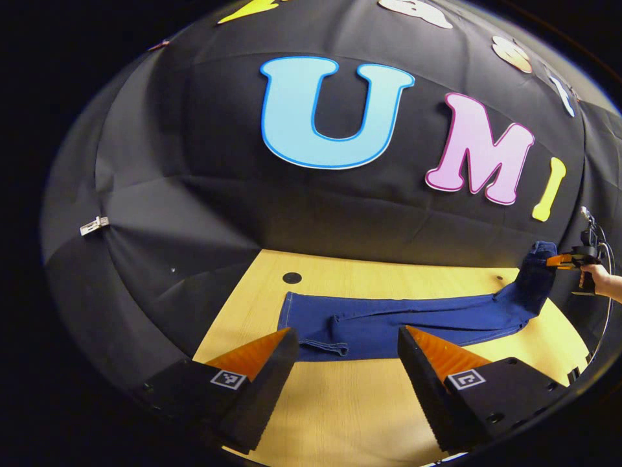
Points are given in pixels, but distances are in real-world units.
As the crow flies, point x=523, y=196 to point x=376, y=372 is 27.8 inches.
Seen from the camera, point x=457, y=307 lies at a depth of 16.7 inches.
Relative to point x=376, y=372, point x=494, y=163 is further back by 2.8 inches.
